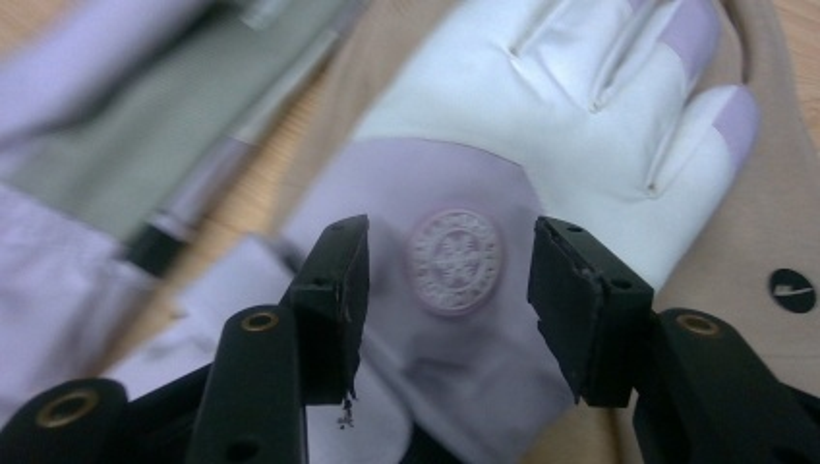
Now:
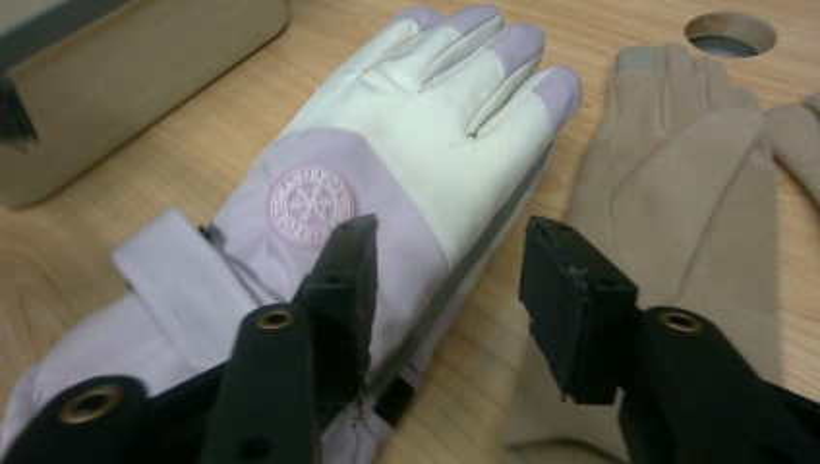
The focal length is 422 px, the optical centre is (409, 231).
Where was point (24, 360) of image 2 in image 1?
out of view
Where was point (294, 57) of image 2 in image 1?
out of view
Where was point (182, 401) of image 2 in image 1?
on the gripper
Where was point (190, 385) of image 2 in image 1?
on the gripper
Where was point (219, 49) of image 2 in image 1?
out of view
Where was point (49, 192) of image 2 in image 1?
out of view
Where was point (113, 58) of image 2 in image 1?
out of view
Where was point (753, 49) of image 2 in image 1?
out of view
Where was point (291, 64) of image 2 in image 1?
out of view
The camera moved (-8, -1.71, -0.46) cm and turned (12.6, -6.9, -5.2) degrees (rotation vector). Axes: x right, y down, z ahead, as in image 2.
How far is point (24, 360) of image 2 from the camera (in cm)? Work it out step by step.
Match in image 1: out of view, so can't triangulate
Depth ≈ 20.8 cm
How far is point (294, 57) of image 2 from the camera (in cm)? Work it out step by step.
Match in image 1: out of view, so can't triangulate
Depth ≈ 32.1 cm
